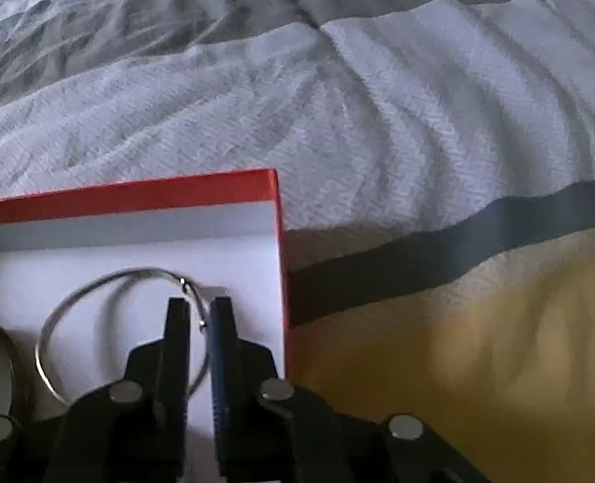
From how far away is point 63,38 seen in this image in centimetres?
30.2

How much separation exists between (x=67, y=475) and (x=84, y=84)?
0.27m

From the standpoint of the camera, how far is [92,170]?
20.1 cm

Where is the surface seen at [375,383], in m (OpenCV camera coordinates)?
(0.028, 0.048, 0.136)

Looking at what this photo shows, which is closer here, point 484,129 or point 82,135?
point 484,129

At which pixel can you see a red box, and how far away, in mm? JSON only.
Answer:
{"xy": [94, 198], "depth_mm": 150}

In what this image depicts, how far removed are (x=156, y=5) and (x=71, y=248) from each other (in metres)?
0.26

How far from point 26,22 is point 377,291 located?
47.1 cm

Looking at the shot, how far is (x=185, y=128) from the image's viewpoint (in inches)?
8.30

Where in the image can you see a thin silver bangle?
(44,341)

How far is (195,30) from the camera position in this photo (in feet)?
0.90

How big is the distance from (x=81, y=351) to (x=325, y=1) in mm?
291

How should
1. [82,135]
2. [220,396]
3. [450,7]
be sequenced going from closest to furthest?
[220,396] → [82,135] → [450,7]

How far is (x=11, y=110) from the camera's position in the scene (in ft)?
0.80

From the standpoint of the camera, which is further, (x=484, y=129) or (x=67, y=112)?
(x=67, y=112)

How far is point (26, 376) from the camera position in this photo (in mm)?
139

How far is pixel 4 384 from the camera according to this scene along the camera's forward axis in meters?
0.14

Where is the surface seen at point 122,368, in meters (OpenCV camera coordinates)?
(-0.064, 0.050, 0.145)

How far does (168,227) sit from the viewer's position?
0.16 meters
